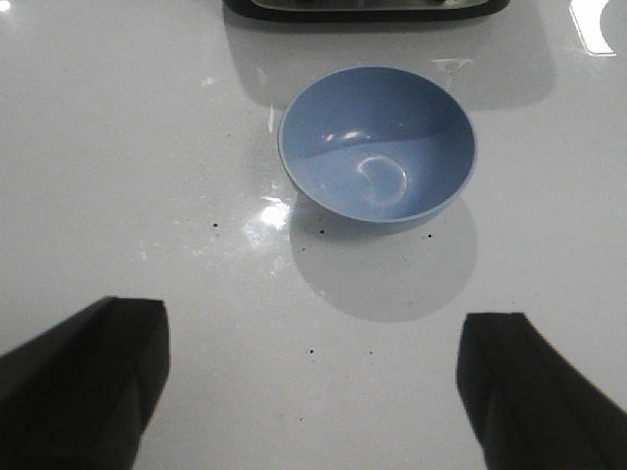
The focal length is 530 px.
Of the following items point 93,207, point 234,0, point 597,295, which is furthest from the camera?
point 234,0

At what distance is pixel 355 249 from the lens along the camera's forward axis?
38.1 cm

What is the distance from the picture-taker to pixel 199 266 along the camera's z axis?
375mm

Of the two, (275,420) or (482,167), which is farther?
(482,167)

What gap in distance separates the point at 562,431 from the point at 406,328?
28.2 centimetres

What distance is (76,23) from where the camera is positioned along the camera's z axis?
0.495 meters

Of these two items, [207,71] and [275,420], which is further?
[207,71]

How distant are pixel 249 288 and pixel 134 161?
144mm

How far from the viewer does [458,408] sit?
0.327 metres

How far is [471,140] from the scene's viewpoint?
14.08 inches

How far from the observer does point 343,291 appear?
366 millimetres

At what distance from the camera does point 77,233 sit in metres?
0.388

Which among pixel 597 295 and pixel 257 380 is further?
pixel 597 295

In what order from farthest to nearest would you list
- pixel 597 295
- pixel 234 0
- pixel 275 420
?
pixel 234 0, pixel 597 295, pixel 275 420

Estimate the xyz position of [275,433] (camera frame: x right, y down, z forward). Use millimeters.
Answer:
(-22, 118, 322)

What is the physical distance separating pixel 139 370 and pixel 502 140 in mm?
395

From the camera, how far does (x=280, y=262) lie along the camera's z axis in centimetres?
37.6

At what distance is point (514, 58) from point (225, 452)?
397 mm

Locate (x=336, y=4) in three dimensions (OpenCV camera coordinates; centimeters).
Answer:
(2.0, -19.7, 45.2)

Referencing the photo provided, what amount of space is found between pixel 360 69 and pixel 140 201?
0.191 metres

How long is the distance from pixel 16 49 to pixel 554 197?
0.472 meters

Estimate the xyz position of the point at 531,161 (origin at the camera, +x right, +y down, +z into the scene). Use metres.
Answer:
(0.172, -0.058, 0.417)

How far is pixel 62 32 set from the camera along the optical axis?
48.9cm
